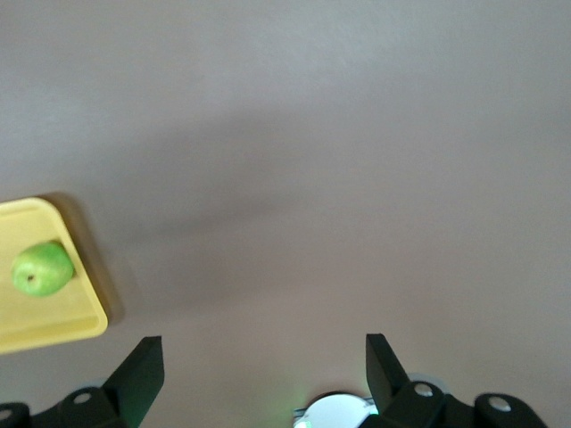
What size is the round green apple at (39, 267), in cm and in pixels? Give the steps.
Physical size ≈ 7.8 cm
Endpoints: (29, 247), (52, 292)
Size in the image = √((52 − 29)² + (292 − 247)²) = 51 px
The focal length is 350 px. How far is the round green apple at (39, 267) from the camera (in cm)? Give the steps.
Distance = focal length × physical size ÷ size in the image = 350 × 7.8 ÷ 51 = 53.5 cm
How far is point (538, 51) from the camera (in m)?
0.485
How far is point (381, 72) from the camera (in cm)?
49.1
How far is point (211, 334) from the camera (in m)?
0.652
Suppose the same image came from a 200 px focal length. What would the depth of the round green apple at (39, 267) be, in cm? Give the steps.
Distance = focal length × physical size ÷ size in the image = 200 × 7.8 ÷ 51 = 30.6 cm
